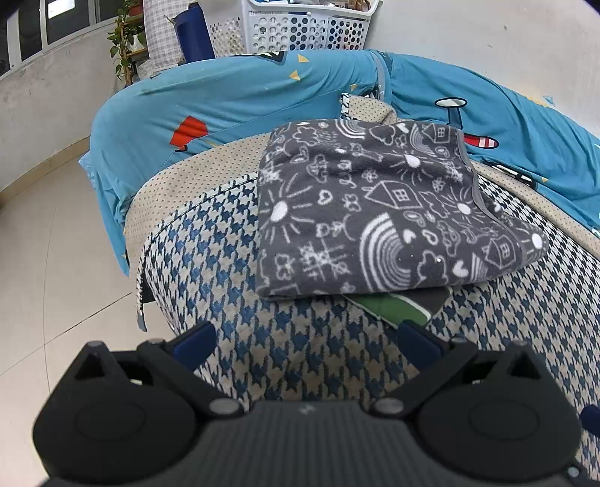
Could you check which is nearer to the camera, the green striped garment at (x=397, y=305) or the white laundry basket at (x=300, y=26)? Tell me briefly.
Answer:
The green striped garment is closest.
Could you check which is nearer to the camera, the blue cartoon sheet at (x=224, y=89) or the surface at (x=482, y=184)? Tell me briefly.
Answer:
The blue cartoon sheet at (x=224, y=89) is closest.
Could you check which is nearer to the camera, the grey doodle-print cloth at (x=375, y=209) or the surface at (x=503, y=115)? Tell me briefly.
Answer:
The grey doodle-print cloth at (x=375, y=209) is closest.
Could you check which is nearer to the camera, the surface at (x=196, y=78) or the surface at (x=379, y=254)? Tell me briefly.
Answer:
The surface at (x=379, y=254) is closest.
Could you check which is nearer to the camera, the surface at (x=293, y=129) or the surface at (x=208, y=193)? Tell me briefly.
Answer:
The surface at (x=293, y=129) is closest.
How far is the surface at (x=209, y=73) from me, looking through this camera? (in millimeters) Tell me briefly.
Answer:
321 millimeters from the camera.
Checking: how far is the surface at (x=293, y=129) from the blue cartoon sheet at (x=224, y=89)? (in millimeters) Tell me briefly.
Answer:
They're about 186 millimeters apart.
